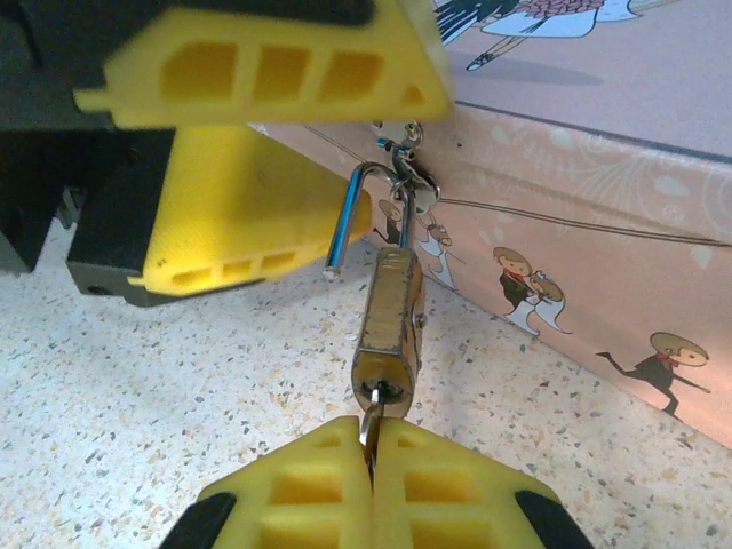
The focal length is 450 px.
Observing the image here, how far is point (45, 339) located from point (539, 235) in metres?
0.257

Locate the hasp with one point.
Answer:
(408, 170)

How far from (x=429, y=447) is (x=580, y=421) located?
0.080 meters

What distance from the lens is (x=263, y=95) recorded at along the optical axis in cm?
6.3

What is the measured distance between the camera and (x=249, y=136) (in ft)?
0.419

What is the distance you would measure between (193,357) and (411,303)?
0.459 feet

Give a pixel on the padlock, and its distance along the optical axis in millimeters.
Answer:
(388, 326), 87 millimeters

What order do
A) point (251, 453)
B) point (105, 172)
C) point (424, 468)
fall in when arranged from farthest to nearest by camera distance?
point (251, 453)
point (105, 172)
point (424, 468)

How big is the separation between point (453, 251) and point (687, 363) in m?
0.074

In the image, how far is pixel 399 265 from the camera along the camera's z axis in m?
0.098

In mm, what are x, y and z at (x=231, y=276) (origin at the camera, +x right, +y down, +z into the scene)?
(-37, -1, 120)

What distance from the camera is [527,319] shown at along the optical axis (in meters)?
0.150

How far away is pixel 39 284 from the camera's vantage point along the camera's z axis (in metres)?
0.282

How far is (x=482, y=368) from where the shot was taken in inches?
6.15

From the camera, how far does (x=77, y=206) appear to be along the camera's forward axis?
11.2 cm

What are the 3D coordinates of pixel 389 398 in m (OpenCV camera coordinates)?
(0.004, 0.024, 0.091)

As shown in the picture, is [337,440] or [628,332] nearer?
[337,440]

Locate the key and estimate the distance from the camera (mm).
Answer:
(367, 415), 87 mm

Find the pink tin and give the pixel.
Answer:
(594,114)

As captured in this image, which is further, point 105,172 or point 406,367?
point 105,172

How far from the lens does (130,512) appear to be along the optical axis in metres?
0.155
